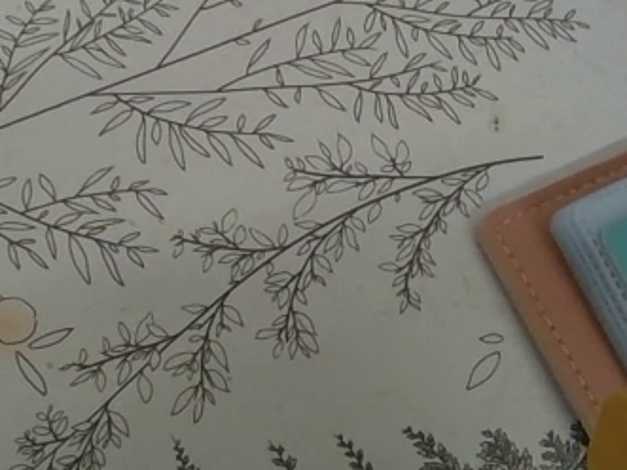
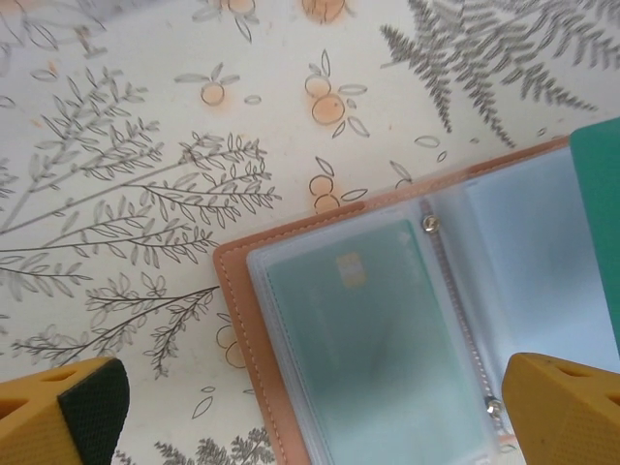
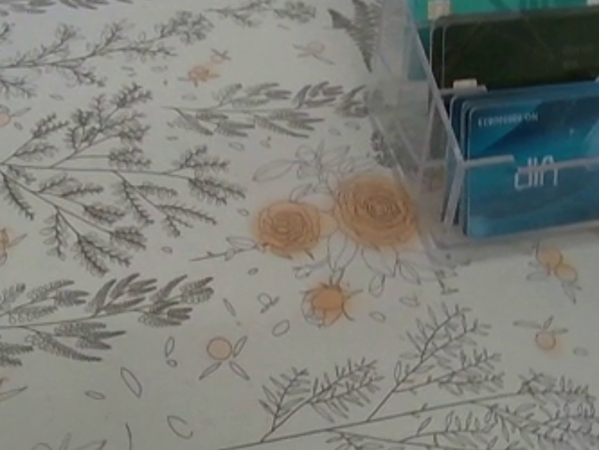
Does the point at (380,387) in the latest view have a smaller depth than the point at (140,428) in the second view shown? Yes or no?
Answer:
No
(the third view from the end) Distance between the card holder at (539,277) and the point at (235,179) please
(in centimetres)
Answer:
~6.3cm
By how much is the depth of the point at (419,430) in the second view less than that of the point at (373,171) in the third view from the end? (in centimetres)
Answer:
2.4cm
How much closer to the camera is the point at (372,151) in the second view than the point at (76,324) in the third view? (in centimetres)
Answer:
11.6cm
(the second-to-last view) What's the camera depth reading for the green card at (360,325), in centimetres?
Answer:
~13.2cm
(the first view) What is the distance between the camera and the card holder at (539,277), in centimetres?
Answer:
~15.5cm
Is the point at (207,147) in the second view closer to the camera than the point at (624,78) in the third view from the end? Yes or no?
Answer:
Yes
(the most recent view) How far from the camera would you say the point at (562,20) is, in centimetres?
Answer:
~31.4cm
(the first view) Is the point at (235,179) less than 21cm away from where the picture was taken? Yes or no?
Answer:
Yes
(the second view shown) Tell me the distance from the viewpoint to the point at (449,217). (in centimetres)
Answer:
~14.3cm
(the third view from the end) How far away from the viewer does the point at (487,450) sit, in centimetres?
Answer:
~15.0cm
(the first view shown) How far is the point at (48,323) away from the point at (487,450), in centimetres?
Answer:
~8.7cm
